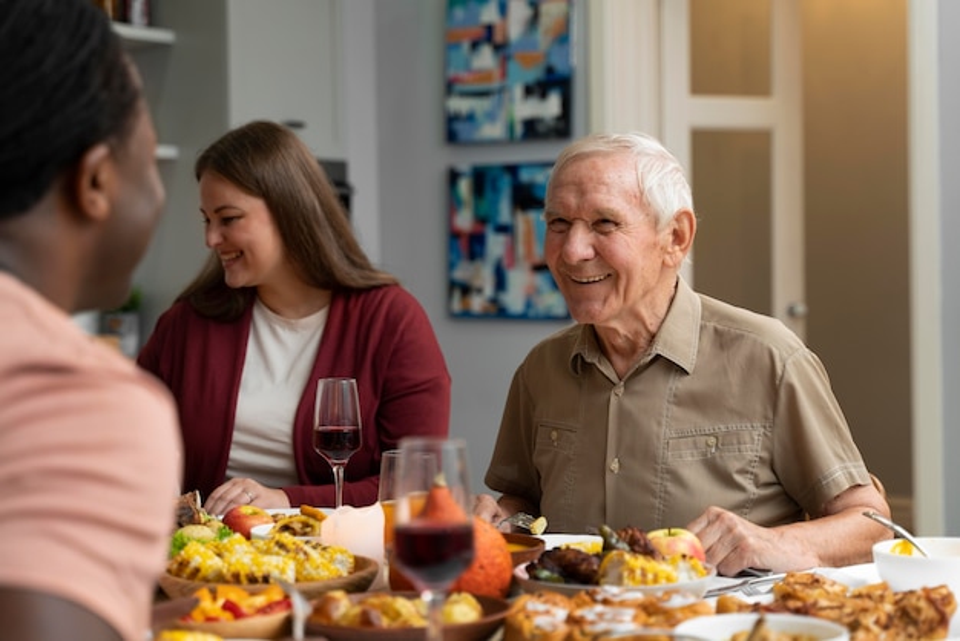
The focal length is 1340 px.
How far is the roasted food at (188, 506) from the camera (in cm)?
200.4
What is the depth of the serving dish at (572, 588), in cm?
154.7
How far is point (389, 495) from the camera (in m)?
1.773
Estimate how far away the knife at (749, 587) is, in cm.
167.9
